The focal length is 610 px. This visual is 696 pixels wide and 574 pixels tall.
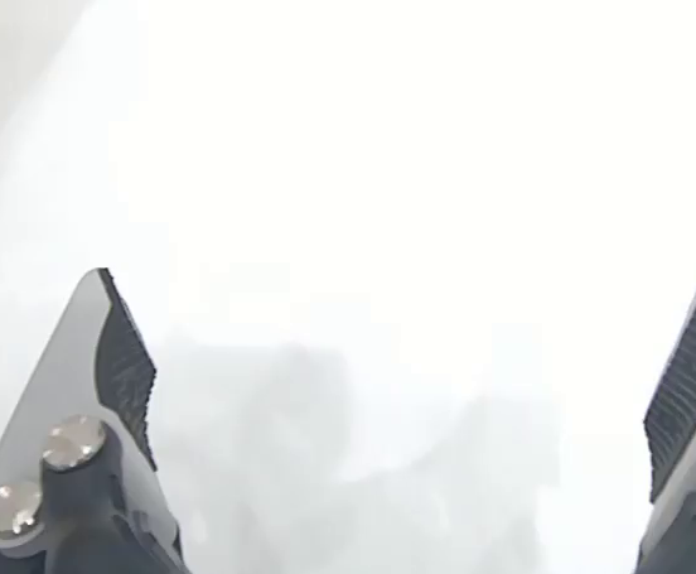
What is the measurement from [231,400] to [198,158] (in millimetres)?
89

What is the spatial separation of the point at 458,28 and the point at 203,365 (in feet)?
0.558

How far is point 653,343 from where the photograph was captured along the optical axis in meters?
0.209

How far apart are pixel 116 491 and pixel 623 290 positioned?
185mm

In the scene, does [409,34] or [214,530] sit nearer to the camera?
[214,530]

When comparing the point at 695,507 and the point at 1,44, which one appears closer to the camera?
the point at 695,507

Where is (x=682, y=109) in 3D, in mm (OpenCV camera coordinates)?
(146, -74, 241)

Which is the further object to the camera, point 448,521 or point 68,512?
point 448,521

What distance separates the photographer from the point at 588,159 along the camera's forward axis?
0.764 feet

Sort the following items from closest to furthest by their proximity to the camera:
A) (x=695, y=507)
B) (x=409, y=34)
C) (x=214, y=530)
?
1. (x=695, y=507)
2. (x=214, y=530)
3. (x=409, y=34)

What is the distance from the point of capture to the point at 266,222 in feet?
0.736

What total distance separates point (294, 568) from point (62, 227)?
13.5 cm

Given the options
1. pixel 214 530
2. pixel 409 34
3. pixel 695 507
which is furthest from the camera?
pixel 409 34

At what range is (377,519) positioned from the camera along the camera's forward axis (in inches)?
7.64

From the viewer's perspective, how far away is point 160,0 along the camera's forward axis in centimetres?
25.3

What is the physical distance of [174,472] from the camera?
7.84 inches

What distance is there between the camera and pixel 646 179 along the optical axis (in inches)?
9.04

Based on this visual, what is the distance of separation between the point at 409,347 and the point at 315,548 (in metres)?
0.064

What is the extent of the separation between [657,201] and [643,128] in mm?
35

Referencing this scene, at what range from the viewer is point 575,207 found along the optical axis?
0.743 feet

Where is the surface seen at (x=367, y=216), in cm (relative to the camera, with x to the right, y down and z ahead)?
(0.7, -2.3, 22.5)

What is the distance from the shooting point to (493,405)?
0.204 meters

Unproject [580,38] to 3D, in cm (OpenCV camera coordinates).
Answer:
(10.4, -10.9, 25.1)
